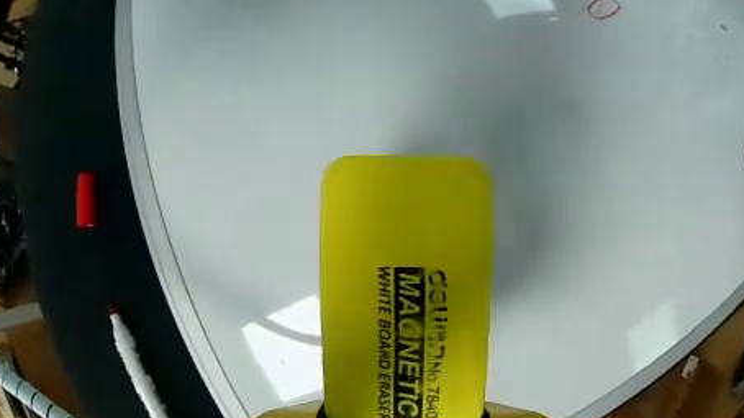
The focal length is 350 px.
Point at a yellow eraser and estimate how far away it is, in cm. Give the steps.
Pixel: (407, 220)
Opposite edges: (323, 326), (486, 329)
Size in the image = √((486 - 323)² + (329 - 326)²) = 163 px
Actual size ≈ 4.3 cm
Distance from the camera = focal length · actual size / size in the image = 350 · 4.3 / 163 = 9.2 cm
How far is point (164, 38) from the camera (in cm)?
16.2
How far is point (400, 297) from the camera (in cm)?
8.7
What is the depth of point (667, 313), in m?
0.195
